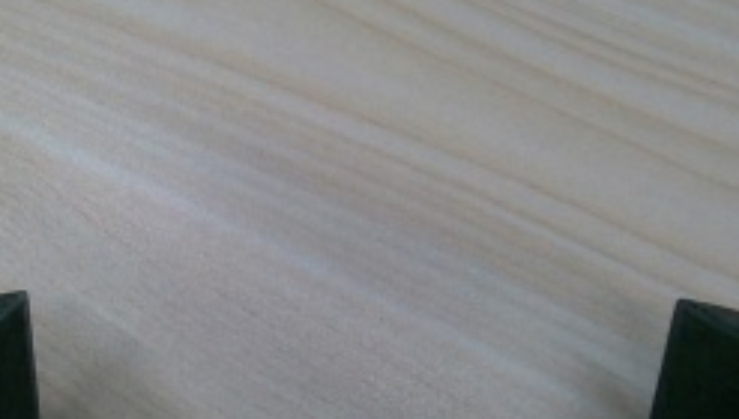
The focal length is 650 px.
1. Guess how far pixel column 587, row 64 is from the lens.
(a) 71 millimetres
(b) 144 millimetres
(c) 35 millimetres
b
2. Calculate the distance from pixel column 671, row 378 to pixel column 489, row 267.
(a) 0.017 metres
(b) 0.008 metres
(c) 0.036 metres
c
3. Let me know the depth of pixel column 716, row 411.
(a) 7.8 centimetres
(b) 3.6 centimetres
a
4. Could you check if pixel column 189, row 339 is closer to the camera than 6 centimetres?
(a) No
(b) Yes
a
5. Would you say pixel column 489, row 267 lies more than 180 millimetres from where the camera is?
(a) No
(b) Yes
a
